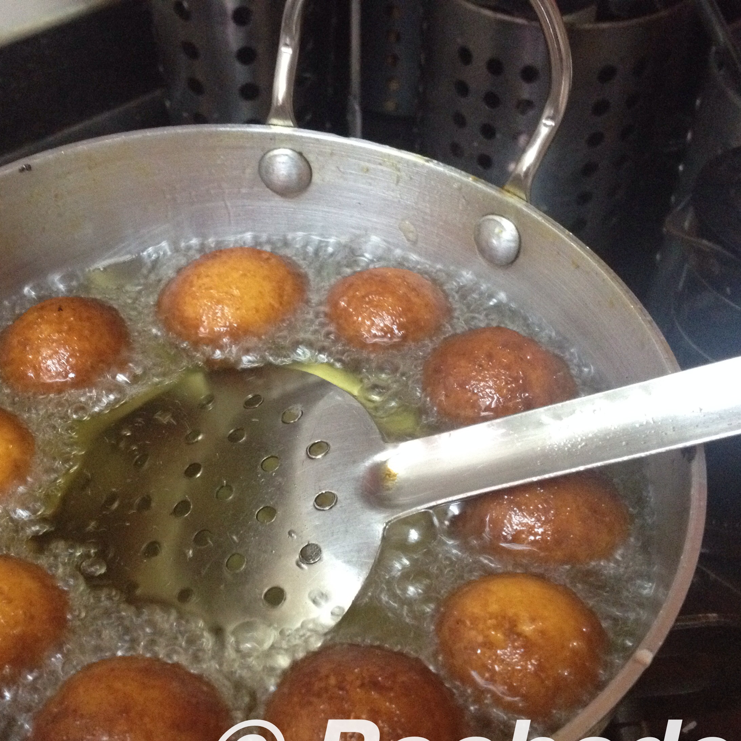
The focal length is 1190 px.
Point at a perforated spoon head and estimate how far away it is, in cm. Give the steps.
Location: (234, 499)
Edge pixels: (62, 502), (380, 513)
Apparent size = √((380 − 62)² + (513 − 502)²) = 318 px
True size ≈ 8.5 cm
Distance = focal length × true size ÷ apparent size = 1190 × 8.5 ÷ 318 = 31.8 cm
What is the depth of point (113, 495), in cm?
32.2
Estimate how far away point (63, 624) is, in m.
0.295
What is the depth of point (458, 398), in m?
0.334
